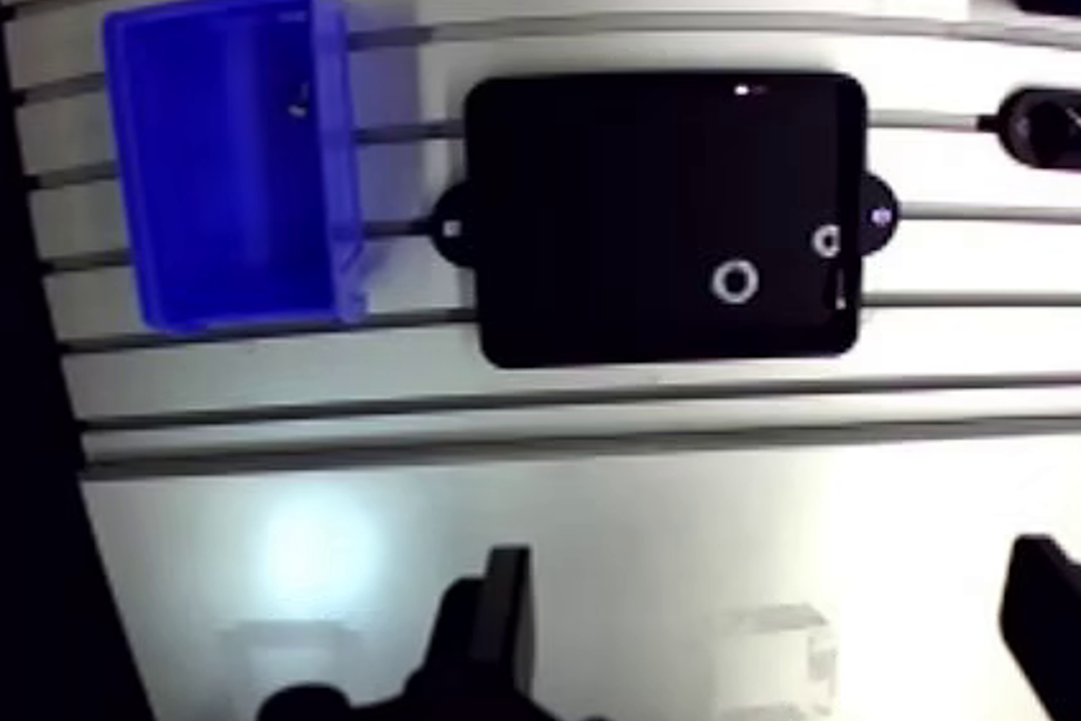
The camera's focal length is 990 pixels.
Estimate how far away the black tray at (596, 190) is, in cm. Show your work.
True size: about 15.0 cm
Edge pixels: (658, 73), (665, 362)
Size in the image = sqrt((665 - 658)^2 + (362 - 73)^2) = 289 px
Depth = focal length * true size / size in the image = 990 * 15.0 / 289 = 51.4 cm
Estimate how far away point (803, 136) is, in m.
0.472
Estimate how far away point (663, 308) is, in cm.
50.8
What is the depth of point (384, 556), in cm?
56.4
